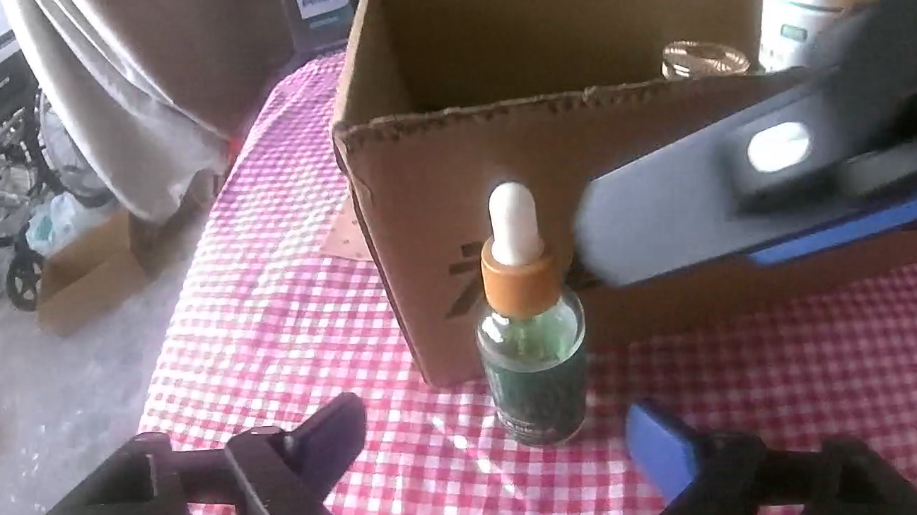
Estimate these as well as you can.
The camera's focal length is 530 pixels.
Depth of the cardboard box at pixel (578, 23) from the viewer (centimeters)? roughly 29.7 centimeters
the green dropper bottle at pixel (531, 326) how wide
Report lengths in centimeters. roughly 2.7 centimeters
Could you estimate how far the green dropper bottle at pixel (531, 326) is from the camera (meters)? roughly 0.135 meters
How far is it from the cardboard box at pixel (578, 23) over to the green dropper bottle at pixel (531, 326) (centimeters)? roughly 23.8 centimeters
